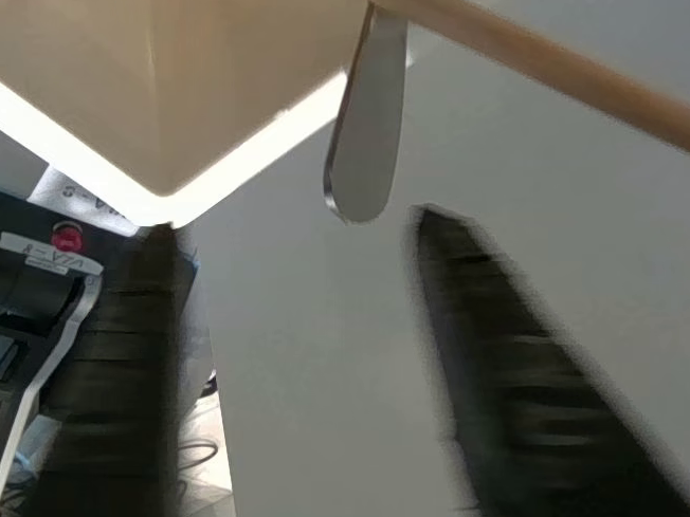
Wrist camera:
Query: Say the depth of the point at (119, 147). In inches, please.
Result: 6.3 inches
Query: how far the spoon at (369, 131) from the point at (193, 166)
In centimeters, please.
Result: 4.9 centimeters
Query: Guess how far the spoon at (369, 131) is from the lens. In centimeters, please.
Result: 13.8 centimeters
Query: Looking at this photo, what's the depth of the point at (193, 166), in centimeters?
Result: 16.4 centimeters
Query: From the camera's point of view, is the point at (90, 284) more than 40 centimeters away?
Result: Yes
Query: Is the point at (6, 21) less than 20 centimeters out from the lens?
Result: Yes
